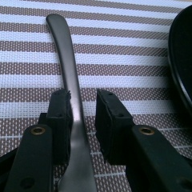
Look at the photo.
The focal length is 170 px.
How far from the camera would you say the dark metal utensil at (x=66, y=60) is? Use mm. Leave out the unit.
130

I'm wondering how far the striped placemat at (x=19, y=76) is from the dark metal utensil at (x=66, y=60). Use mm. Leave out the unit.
37

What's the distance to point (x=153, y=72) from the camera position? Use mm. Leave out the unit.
157

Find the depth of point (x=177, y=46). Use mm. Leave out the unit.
144

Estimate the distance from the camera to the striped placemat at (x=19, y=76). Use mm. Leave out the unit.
119

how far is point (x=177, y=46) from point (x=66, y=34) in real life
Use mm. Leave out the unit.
87

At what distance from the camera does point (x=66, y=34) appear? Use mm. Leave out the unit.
142

